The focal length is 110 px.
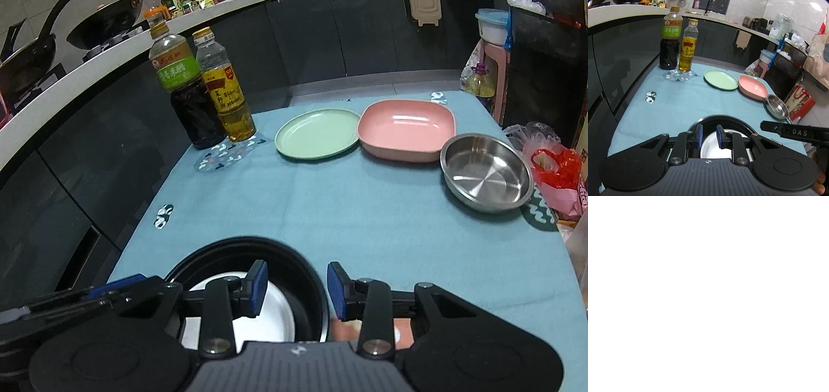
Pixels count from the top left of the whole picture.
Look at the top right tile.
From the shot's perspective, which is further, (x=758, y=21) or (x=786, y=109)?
(x=758, y=21)

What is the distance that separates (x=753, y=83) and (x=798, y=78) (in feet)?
2.983

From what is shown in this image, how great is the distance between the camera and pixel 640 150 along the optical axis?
61 millimetres

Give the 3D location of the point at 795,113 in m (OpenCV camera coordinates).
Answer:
(0.852, 0.126, 0.858)

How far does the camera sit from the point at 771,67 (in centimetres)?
110.3

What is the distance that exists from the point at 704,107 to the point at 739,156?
0.848 feet

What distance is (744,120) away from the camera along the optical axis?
1.036ft

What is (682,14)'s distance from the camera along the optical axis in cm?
111.4

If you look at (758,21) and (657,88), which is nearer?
(657,88)

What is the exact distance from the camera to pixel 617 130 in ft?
0.630

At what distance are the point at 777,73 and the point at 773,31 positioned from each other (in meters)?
0.565

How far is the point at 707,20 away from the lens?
1303 millimetres

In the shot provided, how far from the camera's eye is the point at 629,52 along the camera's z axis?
13.88 inches

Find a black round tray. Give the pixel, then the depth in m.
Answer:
(732, 120), 0.242 m

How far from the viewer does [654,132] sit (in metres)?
0.224

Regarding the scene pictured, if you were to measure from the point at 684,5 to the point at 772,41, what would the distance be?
154.0 centimetres

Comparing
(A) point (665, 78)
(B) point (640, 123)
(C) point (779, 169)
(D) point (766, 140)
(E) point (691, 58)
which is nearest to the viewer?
(C) point (779, 169)

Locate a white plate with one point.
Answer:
[716,146]

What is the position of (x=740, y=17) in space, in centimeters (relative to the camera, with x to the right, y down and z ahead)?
(61.3, -158.8, 164.0)
